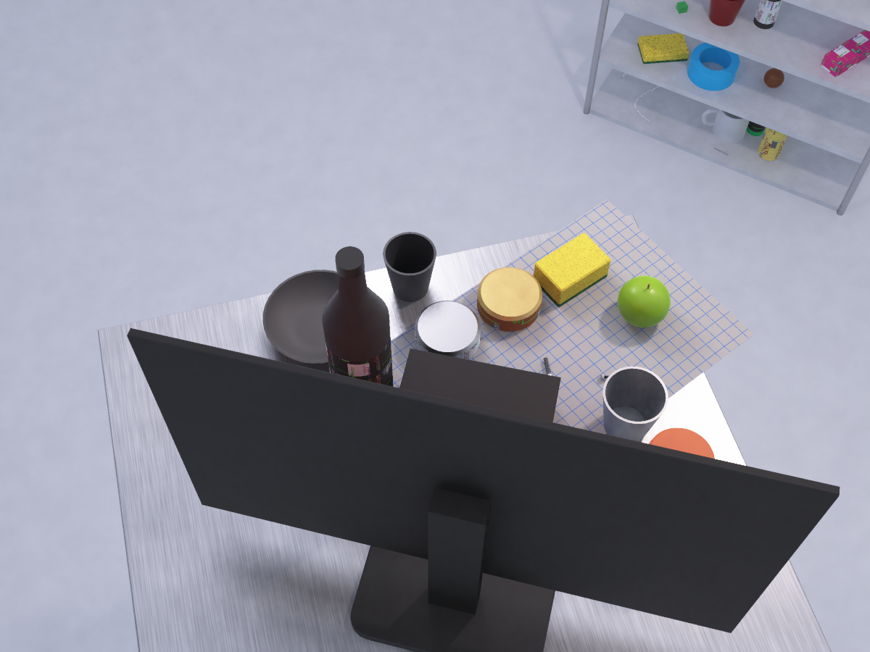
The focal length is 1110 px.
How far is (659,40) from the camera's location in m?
2.71

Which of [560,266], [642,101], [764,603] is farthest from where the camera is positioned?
[642,101]

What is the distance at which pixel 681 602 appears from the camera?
113.9 cm

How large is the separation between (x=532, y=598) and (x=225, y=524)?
371mm

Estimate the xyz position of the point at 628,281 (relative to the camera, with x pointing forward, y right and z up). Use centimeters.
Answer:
(144.7, 25.2, 5.8)

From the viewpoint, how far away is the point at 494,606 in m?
1.26

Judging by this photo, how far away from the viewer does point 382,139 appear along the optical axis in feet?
9.27

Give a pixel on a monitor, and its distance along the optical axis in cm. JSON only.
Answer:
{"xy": [478, 498], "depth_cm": 104.0}

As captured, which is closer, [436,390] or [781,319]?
[436,390]

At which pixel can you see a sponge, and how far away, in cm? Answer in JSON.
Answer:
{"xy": [571, 269], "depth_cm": 146.8}

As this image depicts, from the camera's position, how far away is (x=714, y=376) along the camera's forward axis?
2.47 meters

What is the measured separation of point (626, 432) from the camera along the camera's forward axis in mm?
1339

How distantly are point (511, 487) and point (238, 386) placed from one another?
26.0 centimetres

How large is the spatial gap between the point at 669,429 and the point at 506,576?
9.86 inches

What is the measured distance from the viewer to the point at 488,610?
4.129 feet

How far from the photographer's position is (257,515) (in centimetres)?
123.7

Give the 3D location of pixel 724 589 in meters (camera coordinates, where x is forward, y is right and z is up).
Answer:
(1.082, 0.282, -0.257)

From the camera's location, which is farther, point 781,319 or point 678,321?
point 781,319

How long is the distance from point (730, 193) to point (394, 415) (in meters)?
1.99
